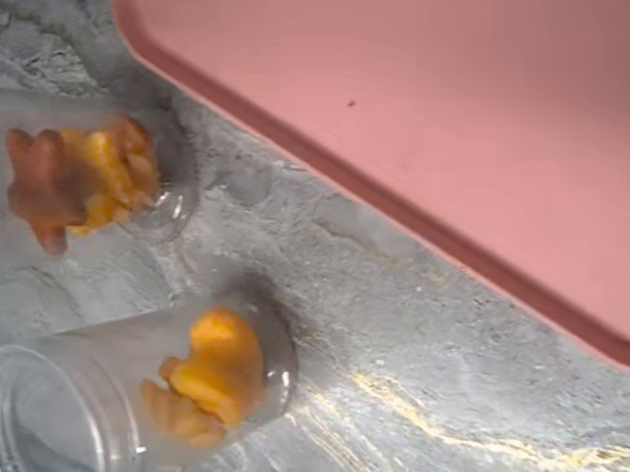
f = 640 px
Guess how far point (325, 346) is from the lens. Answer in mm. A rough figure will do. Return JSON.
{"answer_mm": 297}

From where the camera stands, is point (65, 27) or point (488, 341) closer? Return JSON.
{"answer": "point (488, 341)"}

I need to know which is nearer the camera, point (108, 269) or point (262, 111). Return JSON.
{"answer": "point (262, 111)"}

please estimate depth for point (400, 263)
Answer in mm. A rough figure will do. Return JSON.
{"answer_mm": 277}

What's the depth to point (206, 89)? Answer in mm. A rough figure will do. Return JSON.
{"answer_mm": 316}

